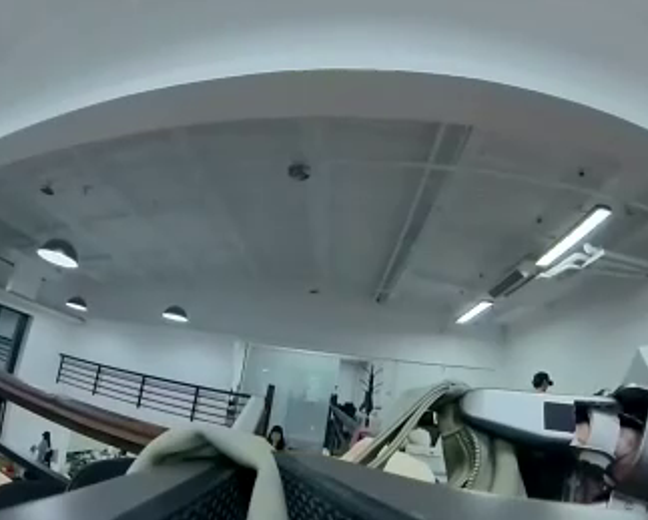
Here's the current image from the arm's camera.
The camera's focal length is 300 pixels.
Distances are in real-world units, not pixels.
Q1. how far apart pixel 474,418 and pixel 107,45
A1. Straight line: 2.37 meters.

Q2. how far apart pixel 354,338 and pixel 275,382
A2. Straight line: 1.78 meters.

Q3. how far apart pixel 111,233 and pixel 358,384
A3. Straight line: 5.25 meters.

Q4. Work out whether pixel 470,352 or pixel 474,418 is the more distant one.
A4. I think pixel 470,352.

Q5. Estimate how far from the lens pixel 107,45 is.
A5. Roughly 1.41 meters from the viewpoint.

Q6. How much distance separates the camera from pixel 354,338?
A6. Estimated at 5.68 meters.

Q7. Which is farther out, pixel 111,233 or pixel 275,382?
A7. That would be pixel 275,382.

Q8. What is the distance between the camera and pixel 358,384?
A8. The depth is 5.58 meters.

